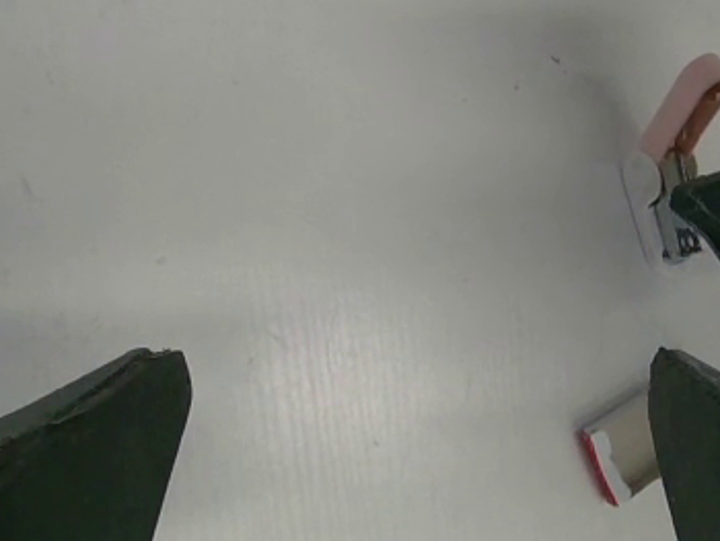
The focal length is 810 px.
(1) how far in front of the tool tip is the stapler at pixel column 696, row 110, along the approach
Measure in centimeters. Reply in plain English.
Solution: Along the gripper's pointing direction, the stapler at pixel column 696, row 110 lies ahead of the fingertips by 20.4 centimeters.
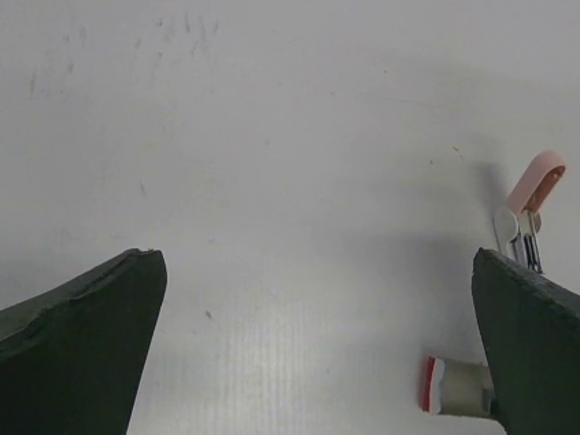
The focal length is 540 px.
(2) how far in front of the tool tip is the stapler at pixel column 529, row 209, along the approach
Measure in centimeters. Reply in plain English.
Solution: Along the gripper's pointing direction, the stapler at pixel column 529, row 209 lies ahead of the fingertips by 17.8 centimeters.
